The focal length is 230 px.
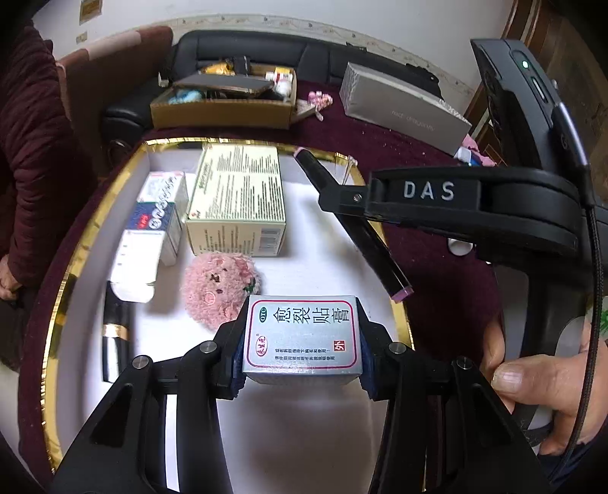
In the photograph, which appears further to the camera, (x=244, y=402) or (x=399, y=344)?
(x=244, y=402)

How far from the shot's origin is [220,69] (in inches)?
13.60

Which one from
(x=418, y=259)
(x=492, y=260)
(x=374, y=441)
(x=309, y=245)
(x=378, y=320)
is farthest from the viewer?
(x=418, y=259)

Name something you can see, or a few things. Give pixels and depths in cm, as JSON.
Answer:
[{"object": "silver ointment-plaster box", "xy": [302, 336], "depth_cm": 8.6}, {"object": "blue-white carton", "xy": [156, 224], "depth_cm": 14.1}, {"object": "green-white medicine box", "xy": [238, 198], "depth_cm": 16.2}]

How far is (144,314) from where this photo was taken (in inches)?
5.33

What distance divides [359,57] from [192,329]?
1619 mm

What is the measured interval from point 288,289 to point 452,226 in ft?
0.439

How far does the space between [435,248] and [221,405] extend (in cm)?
26.8

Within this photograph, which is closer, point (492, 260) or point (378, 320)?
point (492, 260)

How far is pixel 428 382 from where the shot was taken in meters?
0.062

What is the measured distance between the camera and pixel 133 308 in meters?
0.134

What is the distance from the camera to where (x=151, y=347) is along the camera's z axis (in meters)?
0.124

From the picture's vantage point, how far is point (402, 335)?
13.5 centimetres

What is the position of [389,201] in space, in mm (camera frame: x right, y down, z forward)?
(32, -16, 79)

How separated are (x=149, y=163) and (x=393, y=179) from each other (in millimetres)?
242

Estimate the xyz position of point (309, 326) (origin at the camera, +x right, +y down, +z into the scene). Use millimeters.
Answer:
(3, 32, 89)

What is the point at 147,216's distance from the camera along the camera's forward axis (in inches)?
5.63

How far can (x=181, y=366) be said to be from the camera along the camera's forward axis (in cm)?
6.3
